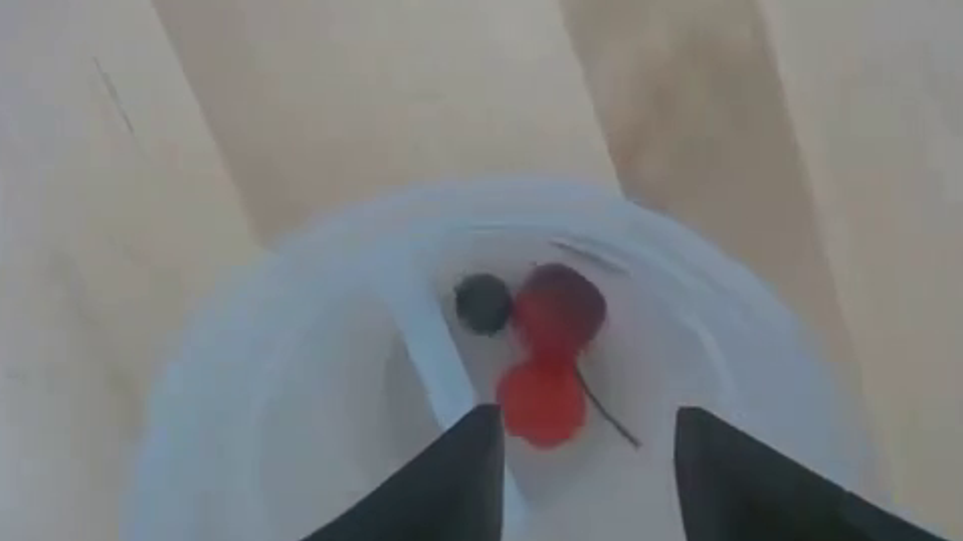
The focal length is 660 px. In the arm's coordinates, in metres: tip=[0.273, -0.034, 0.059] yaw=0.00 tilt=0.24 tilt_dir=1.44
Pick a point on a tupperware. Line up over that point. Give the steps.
Tupperware: pixel (256, 397)
Going straight down, the gripper lands at: (569, 379)
Error right in the picture ~ -0.083 m
Error up in the picture ~ -0.007 m
Picture right, in the arm's axes = (cos(yaw), sin(yaw)) = (cos(0.00), sin(0.00)) = (1.000, 0.000)
Picture up, in the arm's axes = (-sin(yaw), cos(yaw)) = (0.000, 1.000)
Move = error right * picture right + error up * picture up = -0.083 * (1.000, 0.000) + (-0.007) * (0.000, 1.000) = (-0.083, -0.007) m
Goal = tip + move = (0.273, -0.034) + (-0.083, -0.007) = (0.190, -0.041) m
Length of the move = sqrt((-0.083)**2 + (-0.007)**2) = 0.083 m
Lined up before the move (within 0.02 m)? 0.083 >= 0.02, so no
